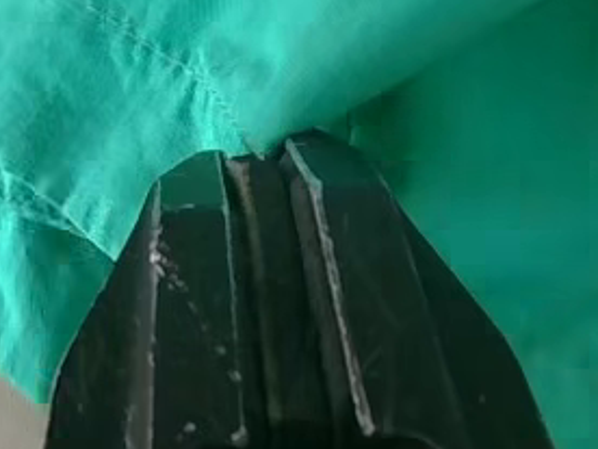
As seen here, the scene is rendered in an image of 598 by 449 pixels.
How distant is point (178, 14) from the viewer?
113 millimetres

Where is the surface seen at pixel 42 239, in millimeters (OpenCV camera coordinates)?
(-39, 2, 128)

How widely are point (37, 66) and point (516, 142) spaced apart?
0.220 ft

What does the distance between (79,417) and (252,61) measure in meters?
0.054

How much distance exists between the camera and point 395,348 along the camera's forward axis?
0.063 m

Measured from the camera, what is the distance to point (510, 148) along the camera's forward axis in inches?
4.35

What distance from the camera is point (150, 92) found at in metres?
0.114

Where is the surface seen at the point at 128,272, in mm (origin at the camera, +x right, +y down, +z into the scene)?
(-14, 4, 69)

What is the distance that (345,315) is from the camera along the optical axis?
65 mm

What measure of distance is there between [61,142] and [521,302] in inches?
2.54

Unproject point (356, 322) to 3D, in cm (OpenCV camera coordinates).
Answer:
(0.4, 0.7, 6.5)

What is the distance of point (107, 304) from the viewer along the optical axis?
0.218ft

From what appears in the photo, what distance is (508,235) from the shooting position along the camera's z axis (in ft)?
0.360

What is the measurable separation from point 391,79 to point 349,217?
29mm

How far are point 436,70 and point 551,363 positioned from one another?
1.47 inches

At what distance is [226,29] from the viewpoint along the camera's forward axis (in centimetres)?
10.8

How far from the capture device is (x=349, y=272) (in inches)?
2.67

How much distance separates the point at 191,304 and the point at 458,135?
0.054 m
